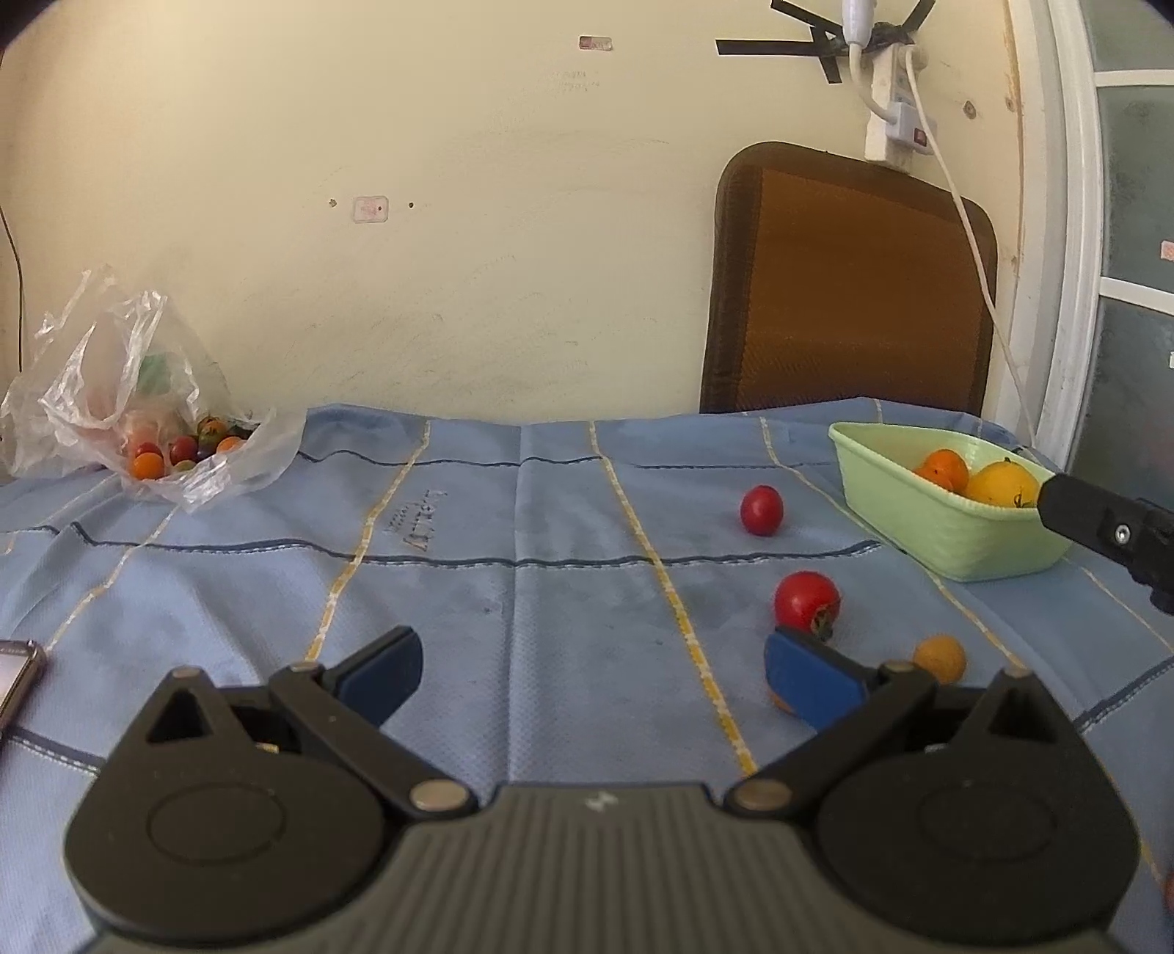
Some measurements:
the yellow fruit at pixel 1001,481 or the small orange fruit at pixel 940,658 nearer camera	the small orange fruit
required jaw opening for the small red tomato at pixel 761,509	27 millimeters
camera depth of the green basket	262 millimeters
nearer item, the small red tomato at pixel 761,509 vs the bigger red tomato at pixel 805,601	the bigger red tomato
